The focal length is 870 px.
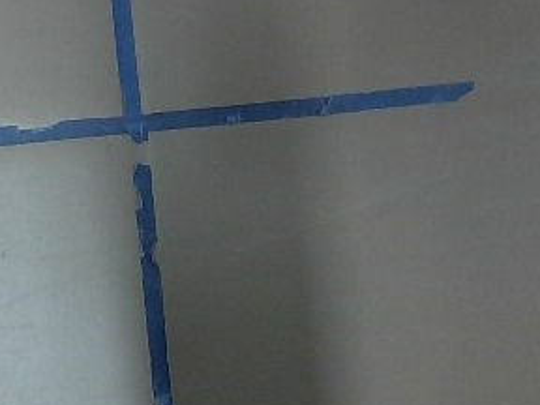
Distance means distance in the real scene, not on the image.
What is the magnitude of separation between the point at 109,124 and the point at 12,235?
80 mm

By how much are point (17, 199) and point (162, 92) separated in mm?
97

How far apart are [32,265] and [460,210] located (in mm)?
239

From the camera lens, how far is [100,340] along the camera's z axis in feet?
1.555

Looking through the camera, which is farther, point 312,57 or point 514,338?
point 514,338

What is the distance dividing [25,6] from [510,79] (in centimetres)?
26.7

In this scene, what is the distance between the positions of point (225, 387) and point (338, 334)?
0.070 m

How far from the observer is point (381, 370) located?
506 mm

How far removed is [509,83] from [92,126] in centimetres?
23.0

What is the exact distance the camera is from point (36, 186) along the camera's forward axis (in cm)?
45.7

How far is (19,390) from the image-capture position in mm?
469

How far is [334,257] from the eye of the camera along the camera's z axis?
0.493 meters

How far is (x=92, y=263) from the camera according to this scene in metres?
0.468

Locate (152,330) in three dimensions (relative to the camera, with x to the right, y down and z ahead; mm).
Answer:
(-65, 71, 479)

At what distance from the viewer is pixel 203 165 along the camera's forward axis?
47.3 cm

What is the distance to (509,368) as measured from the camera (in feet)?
1.707

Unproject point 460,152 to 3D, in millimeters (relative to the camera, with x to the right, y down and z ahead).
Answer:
(104, -28, 499)

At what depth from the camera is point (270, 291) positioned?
488 mm

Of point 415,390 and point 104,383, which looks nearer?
point 104,383

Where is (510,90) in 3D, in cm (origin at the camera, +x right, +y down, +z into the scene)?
(13.1, -6.1, 49.9)
